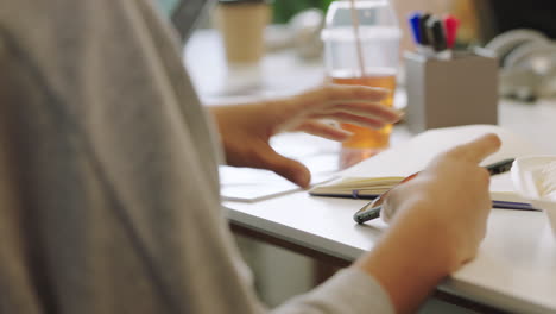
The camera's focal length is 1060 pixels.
### How wide do my fingers need to spread to hold the pen holder at (450, 90)? Roughly is fine. Reply in plain English.
That'd be about 10 cm.

### Depth comparison between the pen holder at (450, 90) and the open notebook at (419, 158): which is farther? Reply in plain English.
The pen holder.

